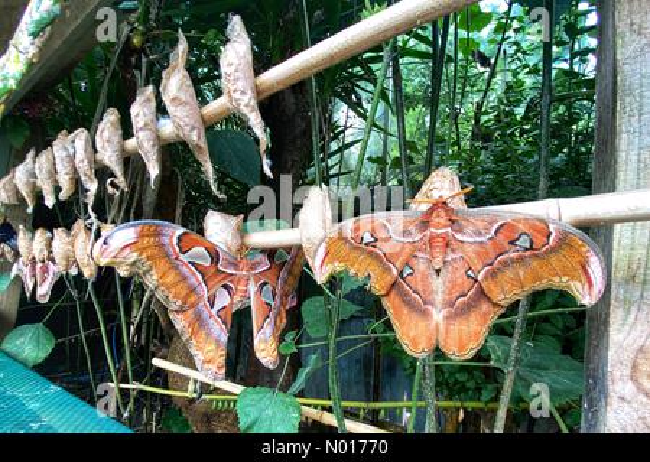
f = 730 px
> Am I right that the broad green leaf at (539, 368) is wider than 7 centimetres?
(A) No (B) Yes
(A) No
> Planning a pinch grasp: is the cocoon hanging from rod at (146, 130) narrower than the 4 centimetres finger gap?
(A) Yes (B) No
(A) Yes
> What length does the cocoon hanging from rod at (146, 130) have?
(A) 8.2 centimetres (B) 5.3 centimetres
(A) 8.2 centimetres
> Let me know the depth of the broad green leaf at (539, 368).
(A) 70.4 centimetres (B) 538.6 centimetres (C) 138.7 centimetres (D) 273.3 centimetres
(A) 70.4 centimetres
